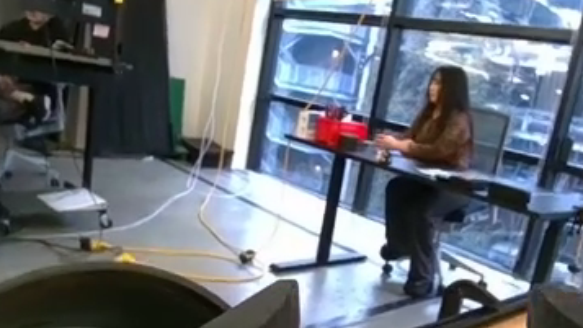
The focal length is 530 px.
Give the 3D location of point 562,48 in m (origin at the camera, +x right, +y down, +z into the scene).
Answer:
(1.819, -0.783, 3.409)

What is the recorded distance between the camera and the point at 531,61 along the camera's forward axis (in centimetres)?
354.3

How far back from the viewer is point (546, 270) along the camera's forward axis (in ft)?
7.17

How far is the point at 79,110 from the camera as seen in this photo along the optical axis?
400.1 cm

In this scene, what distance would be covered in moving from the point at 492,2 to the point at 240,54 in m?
2.40

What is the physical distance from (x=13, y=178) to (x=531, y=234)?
3341 millimetres

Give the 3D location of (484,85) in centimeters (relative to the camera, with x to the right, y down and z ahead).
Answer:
(141.1, -57.3, 377.3)

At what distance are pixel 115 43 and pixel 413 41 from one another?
7.297 feet

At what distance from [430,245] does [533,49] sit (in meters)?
1.66

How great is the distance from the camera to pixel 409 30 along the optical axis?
13.899 feet

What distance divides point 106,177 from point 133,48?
3.594ft

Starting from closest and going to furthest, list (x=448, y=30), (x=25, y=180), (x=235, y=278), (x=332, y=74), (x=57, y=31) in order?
(x=235, y=278), (x=57, y=31), (x=25, y=180), (x=448, y=30), (x=332, y=74)

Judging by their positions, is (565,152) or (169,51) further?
(169,51)

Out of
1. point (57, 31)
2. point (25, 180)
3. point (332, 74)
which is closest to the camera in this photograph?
point (57, 31)

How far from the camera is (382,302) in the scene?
2.81m

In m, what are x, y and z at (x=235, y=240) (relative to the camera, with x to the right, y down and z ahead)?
(-0.345, 0.501, 3.465)

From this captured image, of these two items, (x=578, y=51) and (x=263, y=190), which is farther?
(x=263, y=190)

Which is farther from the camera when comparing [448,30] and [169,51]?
[169,51]

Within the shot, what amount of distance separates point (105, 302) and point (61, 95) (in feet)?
12.60

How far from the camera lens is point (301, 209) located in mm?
4322

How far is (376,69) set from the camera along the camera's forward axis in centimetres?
444.1

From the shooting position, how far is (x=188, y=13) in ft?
16.13

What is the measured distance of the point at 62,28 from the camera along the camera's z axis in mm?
3125
